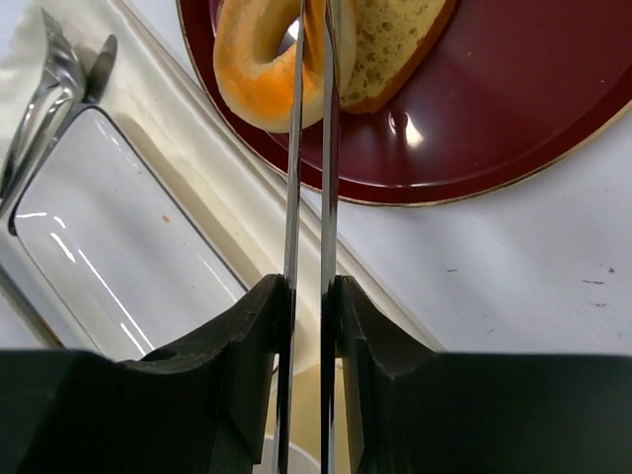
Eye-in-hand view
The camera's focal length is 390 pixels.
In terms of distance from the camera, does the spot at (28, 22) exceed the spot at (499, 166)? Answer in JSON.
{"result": true}
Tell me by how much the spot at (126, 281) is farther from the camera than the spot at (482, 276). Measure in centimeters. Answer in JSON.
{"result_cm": 8.2}
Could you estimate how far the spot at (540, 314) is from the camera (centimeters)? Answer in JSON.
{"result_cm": 24.1}
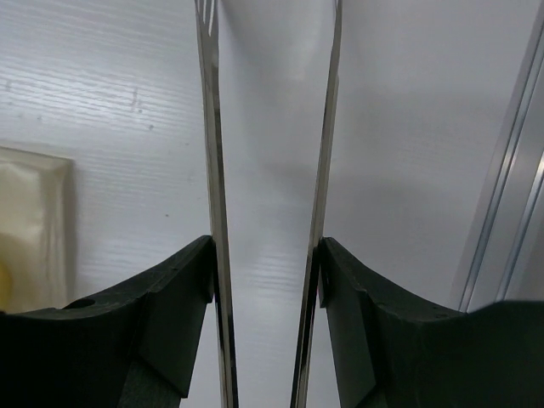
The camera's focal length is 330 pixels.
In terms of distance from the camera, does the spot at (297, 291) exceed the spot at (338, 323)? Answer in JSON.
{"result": true}
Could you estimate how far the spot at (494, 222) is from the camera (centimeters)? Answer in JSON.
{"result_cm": 23.4}
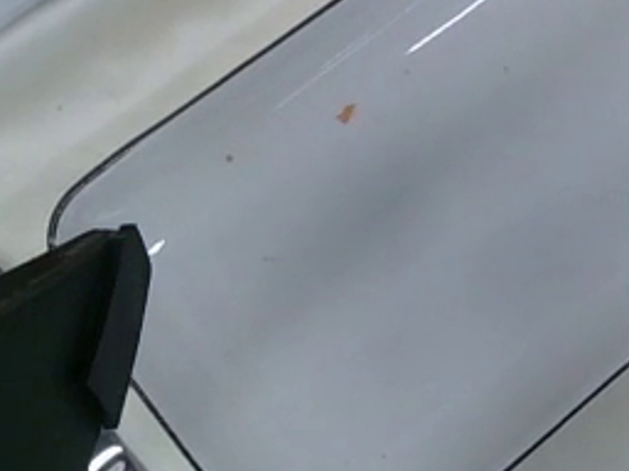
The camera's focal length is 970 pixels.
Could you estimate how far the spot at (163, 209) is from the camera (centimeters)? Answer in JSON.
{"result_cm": 31.5}
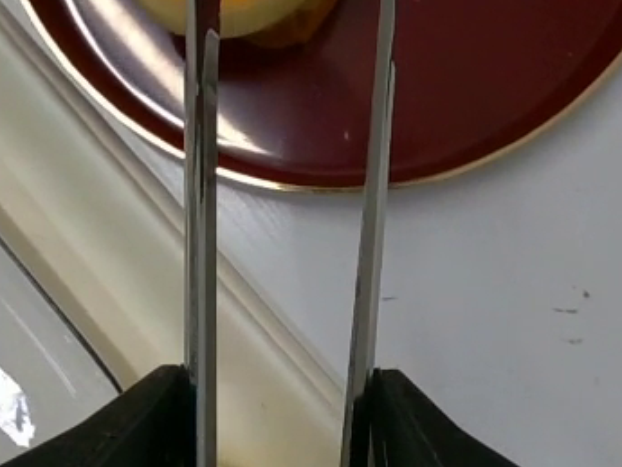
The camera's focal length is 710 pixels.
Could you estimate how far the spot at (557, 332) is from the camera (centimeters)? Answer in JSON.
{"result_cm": 31.9}
